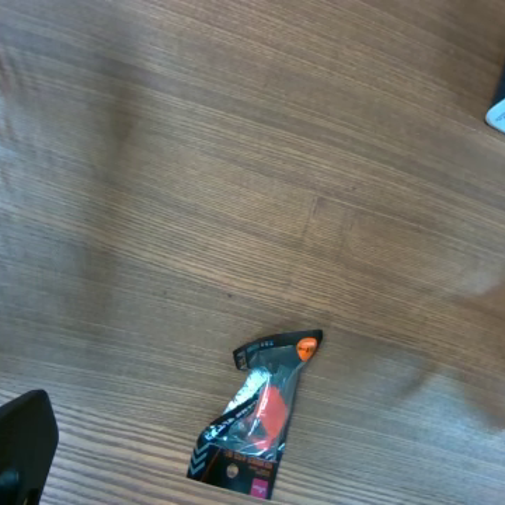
how much the gripper must go left-right, up-down and front-back for touching the packet in millimeters? Roughly is fine. Format: JSON Count left and down and forward as positive.
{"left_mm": 36, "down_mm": 220, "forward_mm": 180}
